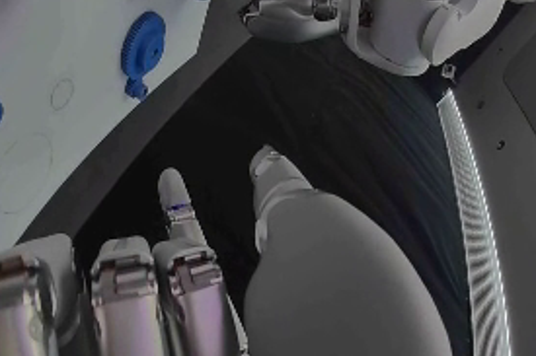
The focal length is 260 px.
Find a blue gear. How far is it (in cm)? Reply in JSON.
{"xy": [145, 45], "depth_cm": 22.9}
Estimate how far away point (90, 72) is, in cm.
19.5
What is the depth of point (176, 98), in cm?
44.0
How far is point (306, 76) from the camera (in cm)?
129.9
